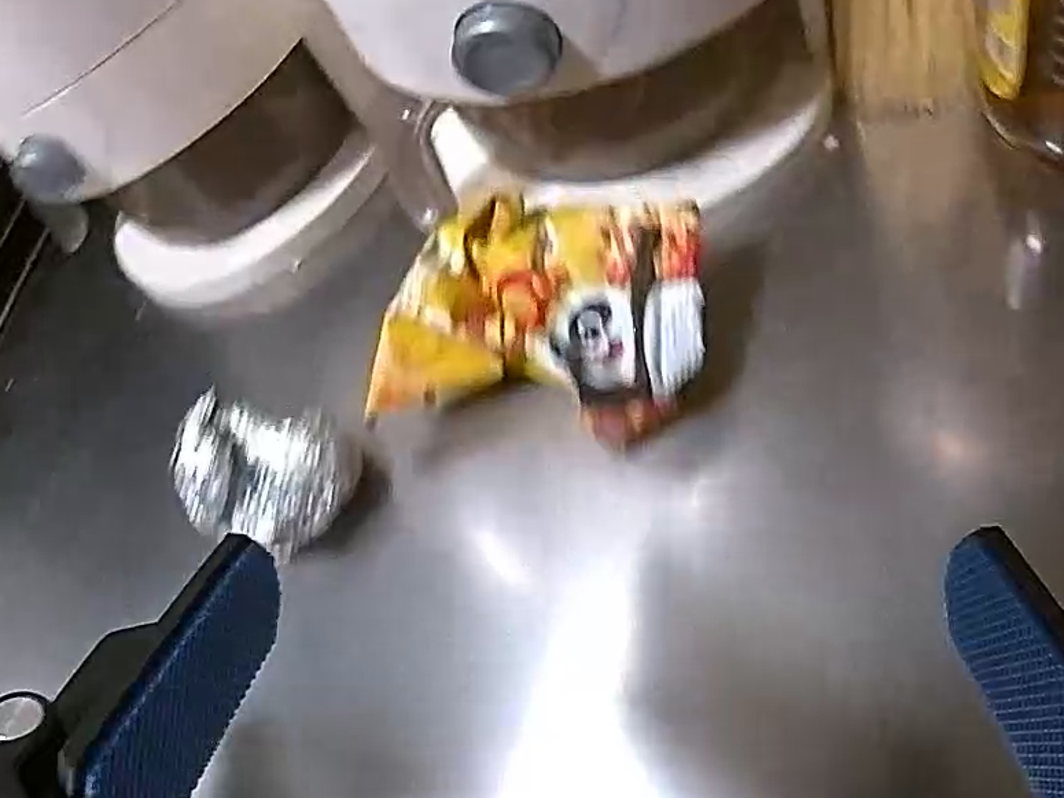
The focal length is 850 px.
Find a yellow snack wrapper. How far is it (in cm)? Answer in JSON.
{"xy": [573, 297], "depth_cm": 21.9}
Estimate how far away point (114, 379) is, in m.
0.307
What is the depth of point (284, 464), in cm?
22.3
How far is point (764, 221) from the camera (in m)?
0.262
